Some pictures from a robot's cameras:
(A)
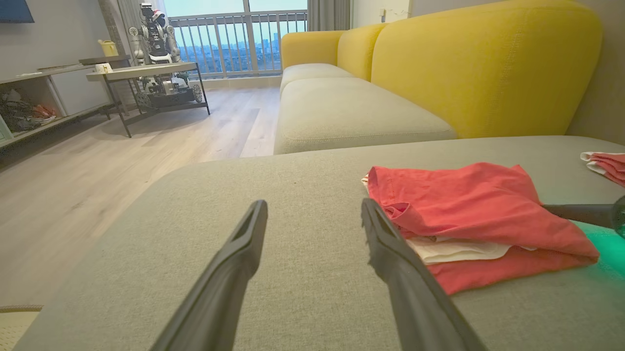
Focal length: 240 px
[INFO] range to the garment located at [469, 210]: 25.5 cm
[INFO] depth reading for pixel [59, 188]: 116.4 cm
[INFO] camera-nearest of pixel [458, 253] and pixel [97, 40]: Pixel [458, 253]
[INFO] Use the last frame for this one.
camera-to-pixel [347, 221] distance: 29.2 cm
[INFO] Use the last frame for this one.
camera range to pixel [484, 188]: 27.7 cm
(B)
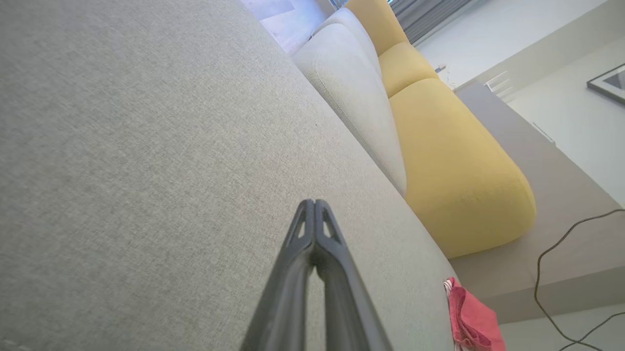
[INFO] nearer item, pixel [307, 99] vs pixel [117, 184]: Pixel [117, 184]
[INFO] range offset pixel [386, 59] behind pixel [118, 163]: 196.2 cm
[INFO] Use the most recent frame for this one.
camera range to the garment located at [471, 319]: 42.7 cm
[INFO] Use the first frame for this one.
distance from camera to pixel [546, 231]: 22.2 cm
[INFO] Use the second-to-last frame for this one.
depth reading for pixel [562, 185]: 33.0 cm
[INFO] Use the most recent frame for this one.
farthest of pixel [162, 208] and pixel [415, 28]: Pixel [415, 28]
